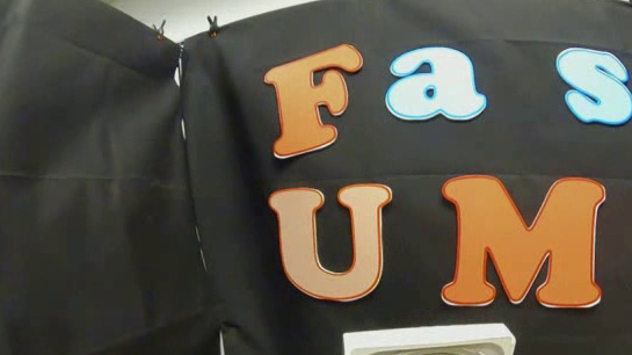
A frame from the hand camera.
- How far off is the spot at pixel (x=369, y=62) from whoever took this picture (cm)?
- 92.8 cm
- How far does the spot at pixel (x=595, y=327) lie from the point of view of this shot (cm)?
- 56.9 cm
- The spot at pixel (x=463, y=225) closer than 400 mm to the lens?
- no
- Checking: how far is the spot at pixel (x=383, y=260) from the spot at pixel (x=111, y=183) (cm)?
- 66.8 cm
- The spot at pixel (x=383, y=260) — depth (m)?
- 0.810 m
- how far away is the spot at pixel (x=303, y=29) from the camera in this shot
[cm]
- 103.9 cm
